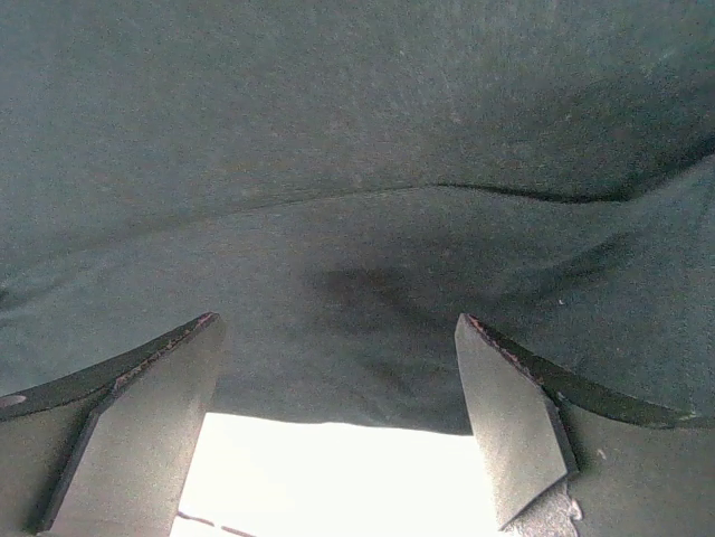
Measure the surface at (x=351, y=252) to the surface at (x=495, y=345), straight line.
4 in
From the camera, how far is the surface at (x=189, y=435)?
5 in
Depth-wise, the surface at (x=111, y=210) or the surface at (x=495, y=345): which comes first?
the surface at (x=495, y=345)
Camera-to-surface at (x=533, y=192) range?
6 in
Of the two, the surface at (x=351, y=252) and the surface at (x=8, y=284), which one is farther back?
the surface at (x=8, y=284)
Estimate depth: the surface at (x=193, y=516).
14 in
